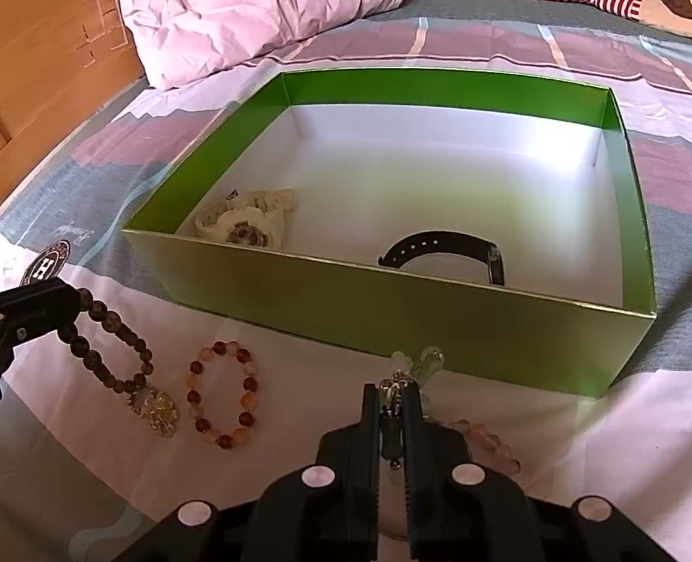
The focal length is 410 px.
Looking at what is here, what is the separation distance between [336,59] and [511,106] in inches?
14.08

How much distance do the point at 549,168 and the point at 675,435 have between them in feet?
0.725

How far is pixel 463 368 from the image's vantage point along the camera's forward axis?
192mm

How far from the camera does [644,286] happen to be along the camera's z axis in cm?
12.9

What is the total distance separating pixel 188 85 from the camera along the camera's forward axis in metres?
0.604

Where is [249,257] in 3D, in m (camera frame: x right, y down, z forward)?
(-0.044, -0.011, 0.184)

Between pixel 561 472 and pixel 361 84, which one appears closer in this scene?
pixel 561 472

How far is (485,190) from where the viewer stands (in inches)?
11.15

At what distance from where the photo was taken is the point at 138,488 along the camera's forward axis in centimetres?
19.1

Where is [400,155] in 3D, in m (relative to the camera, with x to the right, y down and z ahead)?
(0.044, -0.107, 0.331)

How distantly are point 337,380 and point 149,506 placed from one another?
0.432ft

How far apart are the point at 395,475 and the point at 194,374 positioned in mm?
135

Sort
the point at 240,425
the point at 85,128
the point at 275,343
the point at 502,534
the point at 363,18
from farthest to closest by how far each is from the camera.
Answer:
the point at 363,18, the point at 85,128, the point at 275,343, the point at 240,425, the point at 502,534

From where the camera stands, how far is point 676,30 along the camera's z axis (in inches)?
20.26

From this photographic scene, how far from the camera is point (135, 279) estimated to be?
0.303 meters

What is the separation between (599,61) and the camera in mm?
421

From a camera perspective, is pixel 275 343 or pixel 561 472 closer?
pixel 561 472

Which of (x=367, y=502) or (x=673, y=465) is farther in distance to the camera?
(x=673, y=465)

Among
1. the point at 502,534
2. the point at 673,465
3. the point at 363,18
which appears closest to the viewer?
the point at 502,534

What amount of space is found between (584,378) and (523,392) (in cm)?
3.3

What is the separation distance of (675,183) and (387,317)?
28.3cm

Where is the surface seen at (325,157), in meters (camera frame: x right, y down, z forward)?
(-0.020, -0.110, 0.351)

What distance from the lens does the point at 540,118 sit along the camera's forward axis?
10.57 inches
